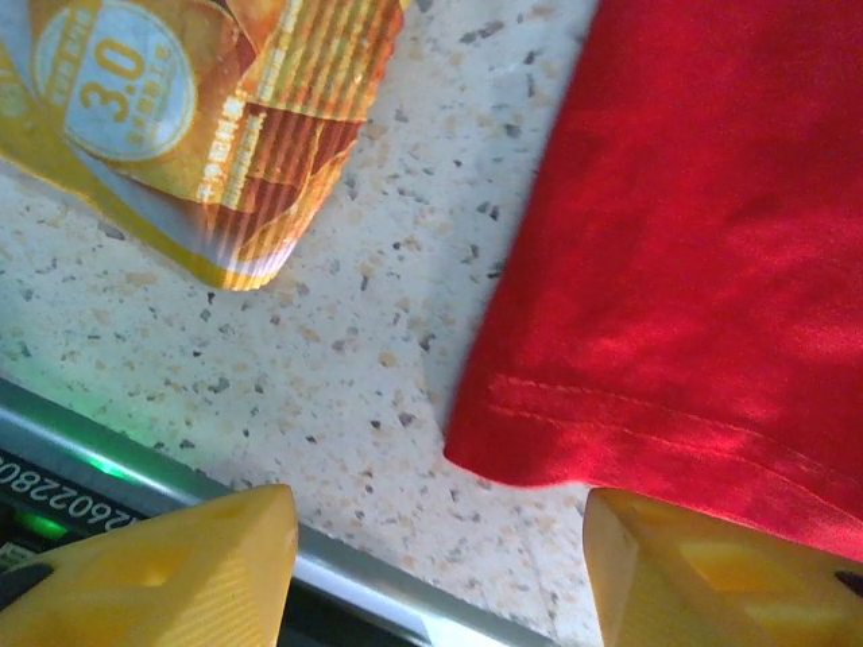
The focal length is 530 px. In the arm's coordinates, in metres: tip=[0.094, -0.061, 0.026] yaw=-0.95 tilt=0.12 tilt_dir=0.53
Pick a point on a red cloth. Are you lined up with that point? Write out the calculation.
Red cloth: at (669, 347)
Where the gripper would land: (438, 454)
Offset right in the image ≈ 0.044 m
Offset up in the image ≈ 0.026 m
Image right, in the arm's axes = (cos(yaw), sin(yaw)) = (cos(-0.95), sin(-0.95)) = (0.582, -0.813)
Image up, in the arm's axes = (-sin(yaw), cos(yaw)) = (0.813, 0.582)
Move = offset right × image right + offset up × image up = 0.044 × (0.582, -0.813) + 0.026 × (0.813, 0.582) = (0.047, -0.021) m
Goal = tip + move = (0.094, -0.061) + (0.047, -0.021) = (0.141, -0.082) m
Distance to move = √(0.047² + (-0.021)²) = 0.051 m
Lined up (within 0.02 m)? 0.051 ≥ 0.02, so no
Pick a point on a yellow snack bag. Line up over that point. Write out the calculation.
Yellow snack bag: at (202, 120)
Where the gripper would land: (438, 454)
Offset right in the image ≈ -0.033 m
Offset up in the image ≈ 0.066 m
Image right, in the arm's axes = (cos(yaw), sin(yaw)) = (cos(-0.95), sin(-0.95)) = (0.582, -0.813)
Image up, in the arm's axes = (-sin(yaw), cos(yaw)) = (0.813, 0.582)
Move = offset right × image right + offset up × image up = -0.033 × (0.582, -0.813) + 0.066 × (0.813, 0.582) = (0.034, 0.065) m
Goal = tip + move = (0.094, -0.061) + (0.034, 0.065) = (0.128, 0.004) m
Distance to move = √(0.034² + 0.065²) = 0.073 m
Lined up to begin with (within 0.02 m)? 0.073 ≥ 0.02, so no
